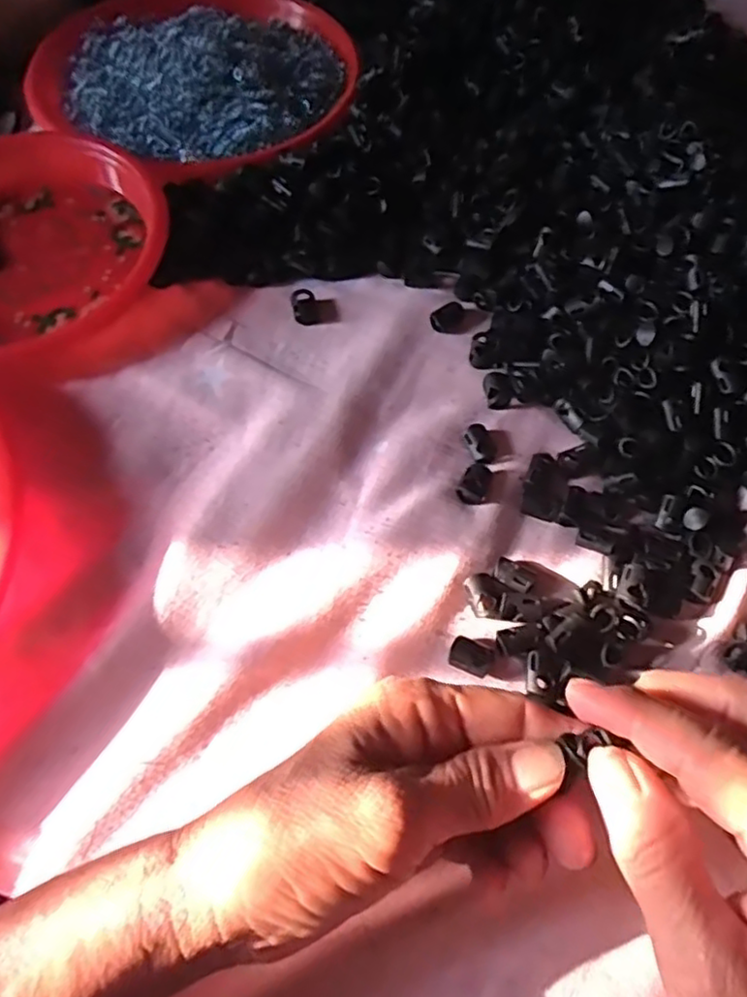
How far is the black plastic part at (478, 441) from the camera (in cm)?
34.3
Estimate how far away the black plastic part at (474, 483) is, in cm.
33.0
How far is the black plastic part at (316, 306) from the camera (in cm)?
39.2
